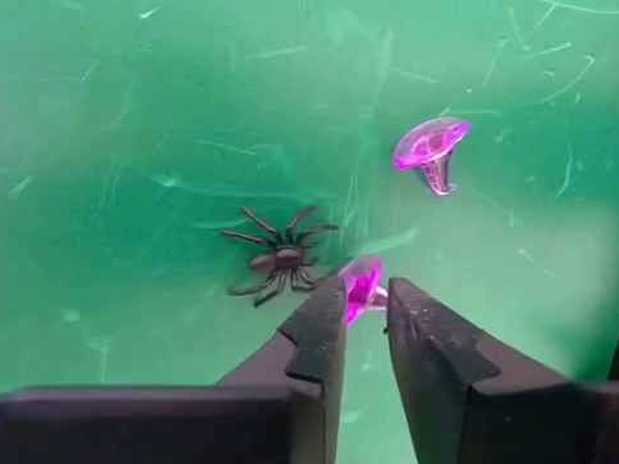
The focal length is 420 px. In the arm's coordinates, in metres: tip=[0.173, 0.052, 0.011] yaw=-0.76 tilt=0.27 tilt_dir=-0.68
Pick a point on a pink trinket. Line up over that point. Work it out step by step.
Pink trinket: at (363, 276)
Spot straight below the gripper: (352, 270)
Gap right in the image ≈ 0.003 m
Gap up in the image ≈ -0.001 m
Image right, in the arm's axes = (cos(yaw), sin(yaw)) = (cos(-0.76), sin(-0.76)) = (0.725, -0.689)
Image up, in the arm's axes = (-sin(yaw), cos(yaw)) = (0.689, 0.725)
Move = gap right · image right + gap up · image up = 0.003 · (0.725, -0.689) + (-0.001) · (0.689, 0.725) = (0.001, -0.003) m
New position = tip + move = (0.173, 0.052) + (0.001, -0.003) = (0.174, 0.049) m
Distance to move = √(0.001² + (-0.003)²) = 0.003 m
Already lined up (within 0.02 m)? 0.003 < 0.02, so yes
